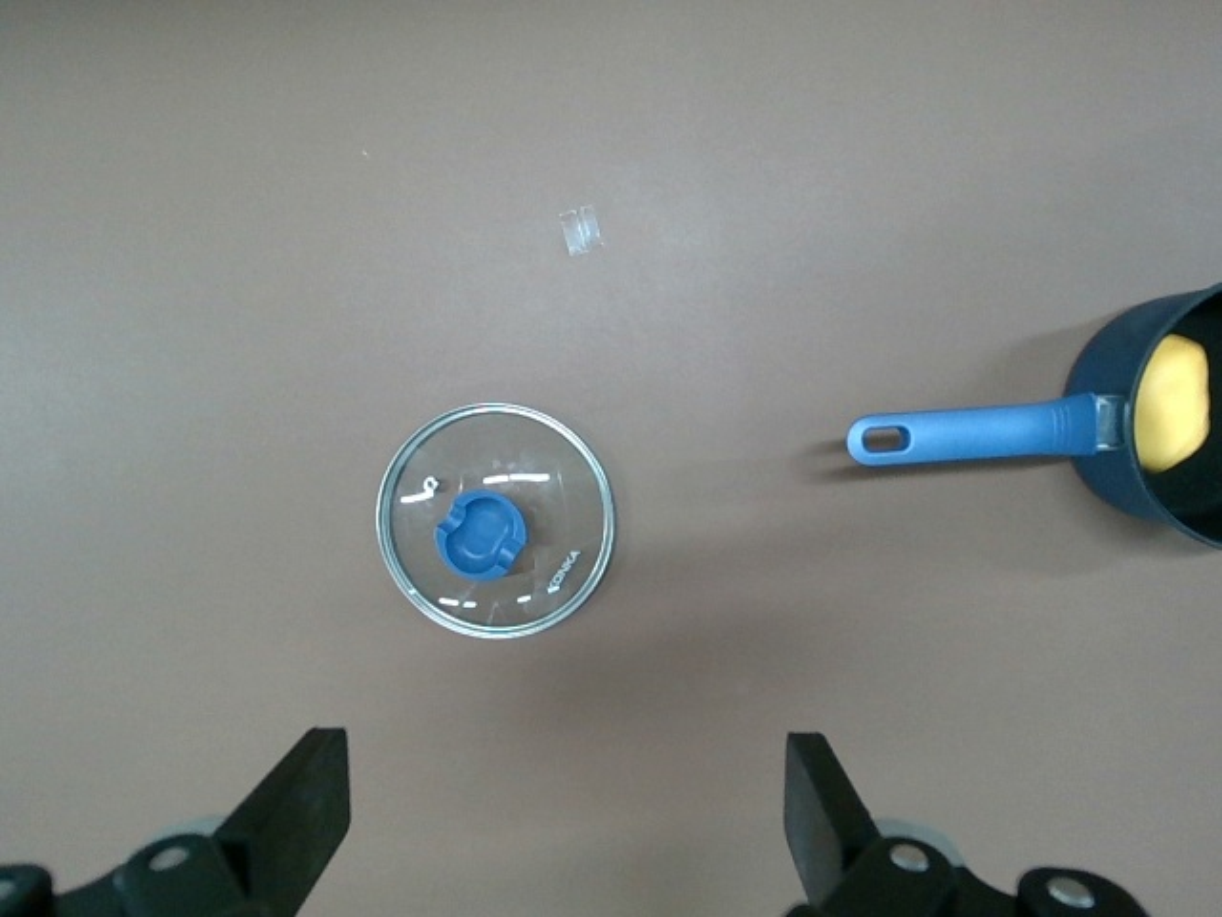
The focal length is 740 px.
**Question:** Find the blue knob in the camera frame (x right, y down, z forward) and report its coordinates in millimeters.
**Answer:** (-91, 46, 499)

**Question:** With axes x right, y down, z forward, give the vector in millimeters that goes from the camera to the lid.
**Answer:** (-81, 20, 489)

